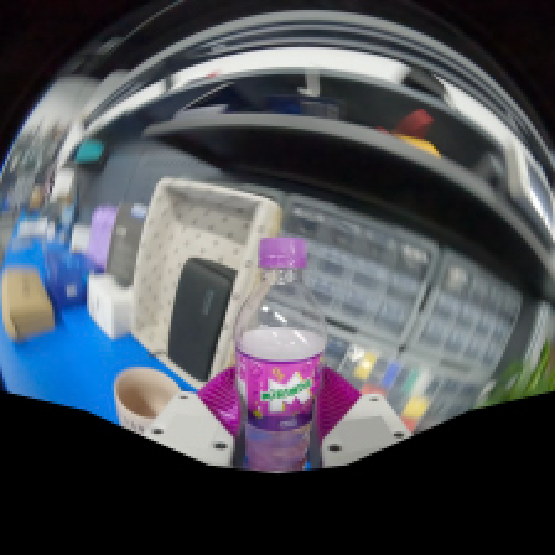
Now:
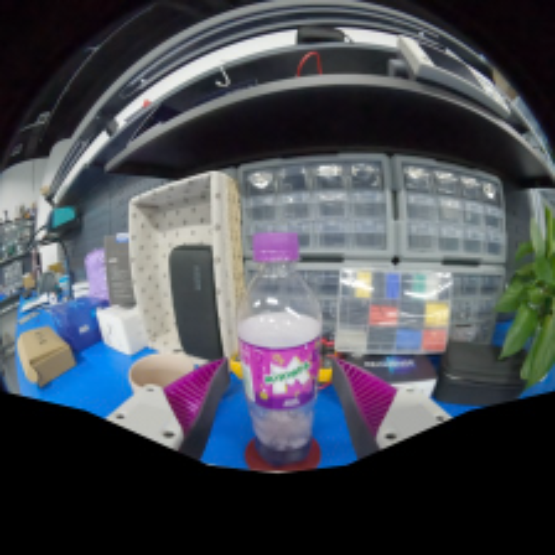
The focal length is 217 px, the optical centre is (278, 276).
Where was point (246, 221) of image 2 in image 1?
hidden
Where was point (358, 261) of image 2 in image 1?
[369, 339]
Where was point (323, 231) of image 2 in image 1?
[349, 300]
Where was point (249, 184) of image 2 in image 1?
[294, 218]
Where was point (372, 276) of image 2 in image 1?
[377, 361]
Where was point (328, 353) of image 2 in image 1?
hidden
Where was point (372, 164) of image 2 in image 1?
[422, 252]
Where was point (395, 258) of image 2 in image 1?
[402, 347]
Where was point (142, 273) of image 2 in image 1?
[148, 262]
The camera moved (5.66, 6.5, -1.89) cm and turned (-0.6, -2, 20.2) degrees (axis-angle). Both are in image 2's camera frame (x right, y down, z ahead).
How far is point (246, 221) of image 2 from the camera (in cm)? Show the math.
In image 1: hidden, so can't triangulate
Depth ≈ 39.7 cm
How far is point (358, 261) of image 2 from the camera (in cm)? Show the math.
In image 1: (369, 339)
Lens distortion: too large to triangulate
Depth ≈ 34.6 cm
